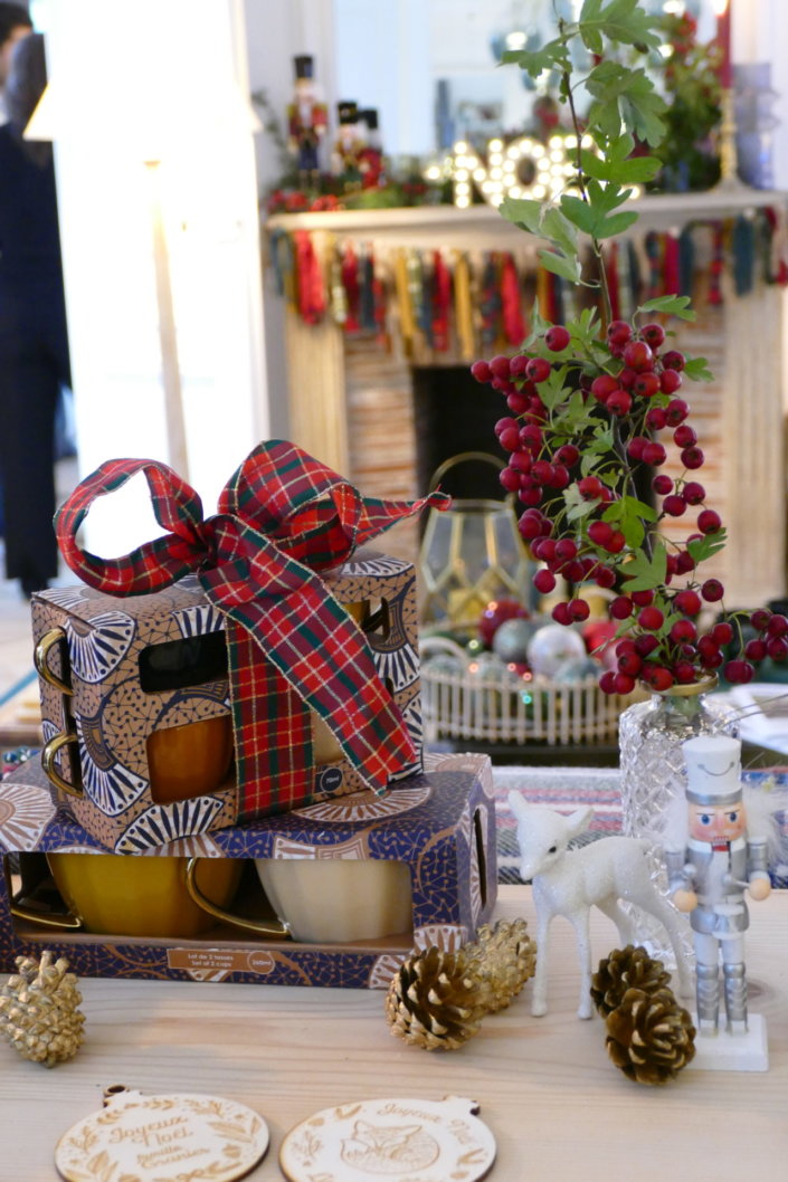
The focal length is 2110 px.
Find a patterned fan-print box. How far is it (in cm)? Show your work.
Location: (181, 707)
Endpoints: (46, 735), (416, 668)
Size in the image = √((416 − 46)² + (735 − 668)²) = 376 px
Physical size ≈ 22.0 cm
Depth = focal length × physical size ÷ size in the image = 2110 × 22.0 ÷ 376 = 123.5 cm
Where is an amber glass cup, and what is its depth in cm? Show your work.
Location: (135, 894)
Endpoints: (12, 905), (235, 892)
Size in the image = √((235 − 12)² + (905 − 892)²) = 223 px
Physical size ≈ 13.4 cm
Depth = focal length × physical size ÷ size in the image = 2110 × 13.4 ÷ 223 = 126.8 cm
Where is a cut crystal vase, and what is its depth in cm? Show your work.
Location: (662, 781)
Endpoints: (649, 954), (673, 687)
Size in the image = √((673 − 649)² + (954 − 687)²) = 268 px
Physical size ≈ 15.7 cm
Depth = focal length × physical size ÷ size in the image = 2110 × 15.7 ÷ 268 = 123.6 cm
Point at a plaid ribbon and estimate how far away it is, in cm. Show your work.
Location: (267, 607)
Endpoints: (154, 461), (378, 791)
Size in the image = √((378 − 154)² + (791 − 461)²) = 399 px
Physical size ≈ 23.5 cm
Depth = focal length × physical size ÷ size in the image = 2110 × 23.5 ÷ 399 = 124.3 cm
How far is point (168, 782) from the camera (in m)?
1.231
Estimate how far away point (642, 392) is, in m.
1.163
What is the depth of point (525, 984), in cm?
123.3
